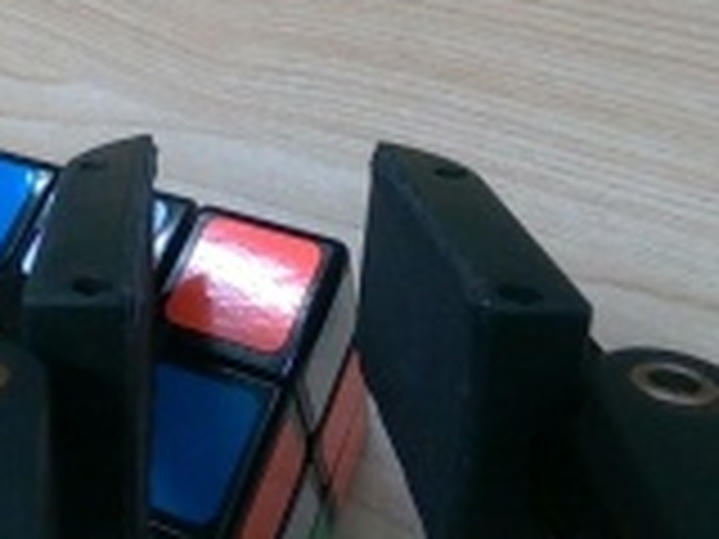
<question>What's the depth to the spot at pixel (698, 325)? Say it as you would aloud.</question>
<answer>sixteen centimetres</answer>
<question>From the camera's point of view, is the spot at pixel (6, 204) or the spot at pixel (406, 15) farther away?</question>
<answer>the spot at pixel (406, 15)</answer>
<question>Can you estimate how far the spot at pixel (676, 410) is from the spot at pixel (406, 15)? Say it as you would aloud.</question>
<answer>fourteen centimetres</answer>
